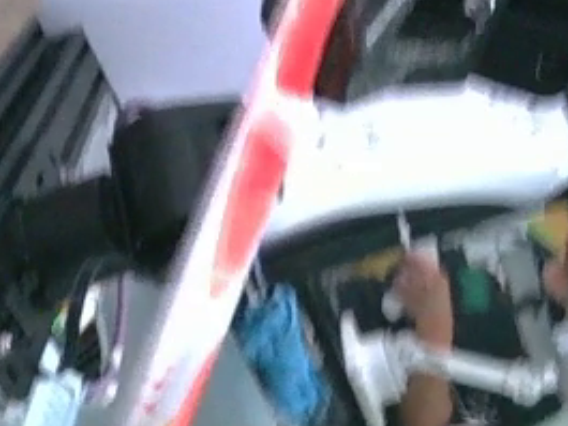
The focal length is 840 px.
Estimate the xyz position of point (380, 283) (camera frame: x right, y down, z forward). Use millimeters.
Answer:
(160, 119, 1468)

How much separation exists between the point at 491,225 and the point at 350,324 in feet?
2.56

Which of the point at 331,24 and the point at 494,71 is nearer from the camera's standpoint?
the point at 331,24

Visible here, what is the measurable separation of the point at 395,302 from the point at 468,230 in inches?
28.76

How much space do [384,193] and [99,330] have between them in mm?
212

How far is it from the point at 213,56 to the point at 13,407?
42.1 centimetres

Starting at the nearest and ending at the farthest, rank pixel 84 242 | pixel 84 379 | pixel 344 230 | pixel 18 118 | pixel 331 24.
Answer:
pixel 331 24, pixel 84 242, pixel 84 379, pixel 18 118, pixel 344 230

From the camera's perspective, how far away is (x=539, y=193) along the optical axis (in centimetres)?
51.2

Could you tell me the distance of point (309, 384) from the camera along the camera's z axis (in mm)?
965

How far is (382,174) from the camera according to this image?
1.504 feet

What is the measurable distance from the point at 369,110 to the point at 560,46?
11.03 inches

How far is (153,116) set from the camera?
0.44 meters

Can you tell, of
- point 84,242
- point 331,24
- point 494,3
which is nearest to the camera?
point 331,24

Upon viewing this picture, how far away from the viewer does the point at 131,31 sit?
741 mm

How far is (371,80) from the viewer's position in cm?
13.0

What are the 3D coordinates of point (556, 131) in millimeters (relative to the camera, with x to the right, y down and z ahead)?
(155, -47, 502)

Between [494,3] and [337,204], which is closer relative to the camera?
[494,3]

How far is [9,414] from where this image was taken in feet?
1.37

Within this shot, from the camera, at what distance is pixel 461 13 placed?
0.580 ft

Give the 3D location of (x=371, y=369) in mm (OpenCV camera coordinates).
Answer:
(146, 265, 1472)

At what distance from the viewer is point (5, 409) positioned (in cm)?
41.4

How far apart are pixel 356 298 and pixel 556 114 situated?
39.06 inches

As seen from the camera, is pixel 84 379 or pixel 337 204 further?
pixel 84 379
